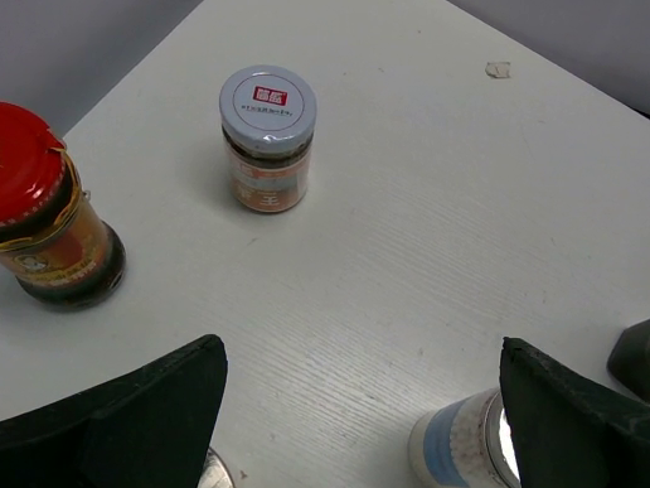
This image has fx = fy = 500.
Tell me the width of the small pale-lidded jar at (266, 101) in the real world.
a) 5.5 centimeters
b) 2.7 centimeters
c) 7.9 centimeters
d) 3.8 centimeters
a)
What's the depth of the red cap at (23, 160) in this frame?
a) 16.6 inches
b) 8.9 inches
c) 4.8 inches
b)
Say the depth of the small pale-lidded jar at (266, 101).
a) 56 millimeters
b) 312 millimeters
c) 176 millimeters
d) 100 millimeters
b)
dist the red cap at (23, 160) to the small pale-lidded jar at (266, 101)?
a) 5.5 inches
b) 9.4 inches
a)
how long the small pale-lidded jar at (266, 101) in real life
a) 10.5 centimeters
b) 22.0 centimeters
a)
